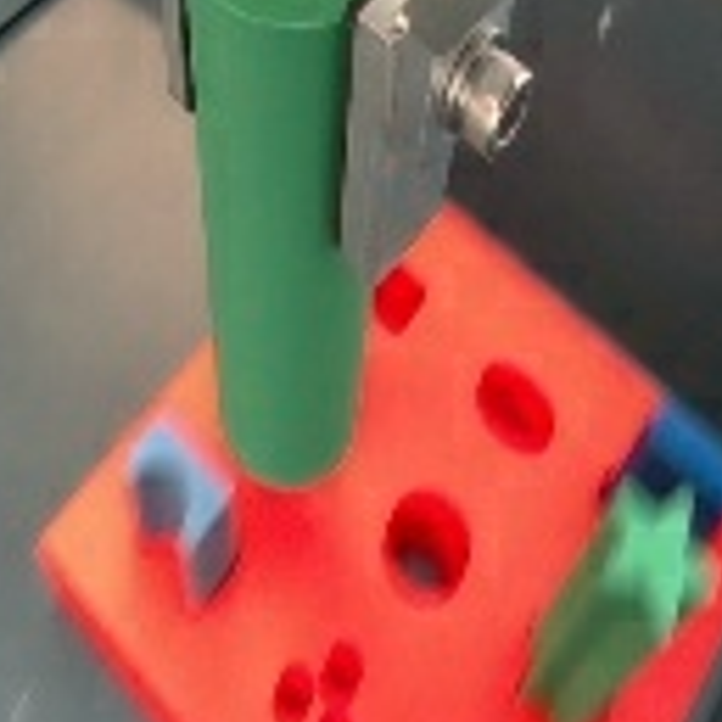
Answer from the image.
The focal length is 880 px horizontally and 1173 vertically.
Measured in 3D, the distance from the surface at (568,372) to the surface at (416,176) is 311 millimeters.
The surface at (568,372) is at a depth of 424 millimeters.
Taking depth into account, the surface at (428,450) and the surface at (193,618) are 118 millimeters apart.
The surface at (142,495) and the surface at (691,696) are 227 millimeters apart.
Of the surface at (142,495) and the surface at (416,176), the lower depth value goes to the surface at (416,176).
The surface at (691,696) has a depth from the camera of 370 millimeters.
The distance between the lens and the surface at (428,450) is 399 millimeters.
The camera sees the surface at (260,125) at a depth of 125 millimeters.
